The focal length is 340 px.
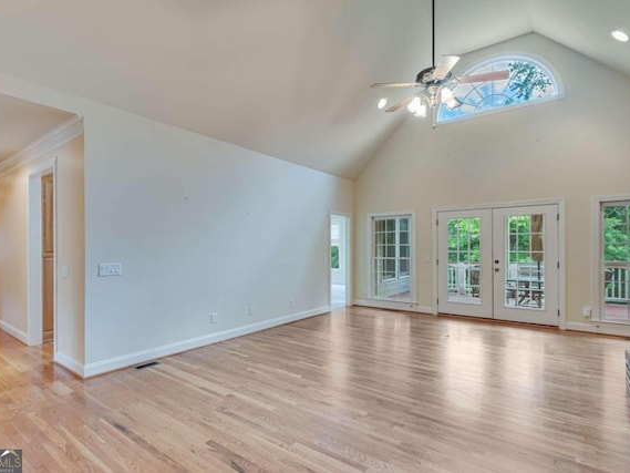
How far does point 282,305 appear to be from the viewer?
579cm

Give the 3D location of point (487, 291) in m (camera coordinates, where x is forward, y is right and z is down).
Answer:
(6.13, 3.02, 0.97)

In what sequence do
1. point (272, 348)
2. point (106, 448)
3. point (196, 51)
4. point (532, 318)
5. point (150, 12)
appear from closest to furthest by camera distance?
point (106, 448) → point (150, 12) → point (196, 51) → point (272, 348) → point (532, 318)

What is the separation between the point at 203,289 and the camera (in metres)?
4.49

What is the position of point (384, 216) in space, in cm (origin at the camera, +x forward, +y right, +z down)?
(729, 146, -42)

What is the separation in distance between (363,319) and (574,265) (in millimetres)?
3377

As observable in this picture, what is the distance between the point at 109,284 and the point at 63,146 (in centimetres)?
163

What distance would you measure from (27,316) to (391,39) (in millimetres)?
6165

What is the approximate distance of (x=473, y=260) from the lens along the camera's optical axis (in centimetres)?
629

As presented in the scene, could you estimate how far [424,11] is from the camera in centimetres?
467

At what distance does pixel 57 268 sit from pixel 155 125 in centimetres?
197

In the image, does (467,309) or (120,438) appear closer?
(120,438)

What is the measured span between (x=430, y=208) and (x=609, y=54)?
3227 millimetres

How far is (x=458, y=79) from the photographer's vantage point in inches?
150

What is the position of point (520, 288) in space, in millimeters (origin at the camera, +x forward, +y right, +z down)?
(5869, 3440, 872)

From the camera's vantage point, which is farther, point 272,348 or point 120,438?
point 272,348

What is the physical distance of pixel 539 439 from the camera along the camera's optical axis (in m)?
2.38

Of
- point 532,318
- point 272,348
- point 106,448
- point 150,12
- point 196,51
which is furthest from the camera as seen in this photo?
point 532,318

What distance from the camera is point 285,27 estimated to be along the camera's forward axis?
357cm

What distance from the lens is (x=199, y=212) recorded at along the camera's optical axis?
4.46 m

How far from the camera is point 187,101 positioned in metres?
3.89

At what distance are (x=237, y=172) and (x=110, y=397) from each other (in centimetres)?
316

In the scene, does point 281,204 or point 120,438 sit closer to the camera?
point 120,438
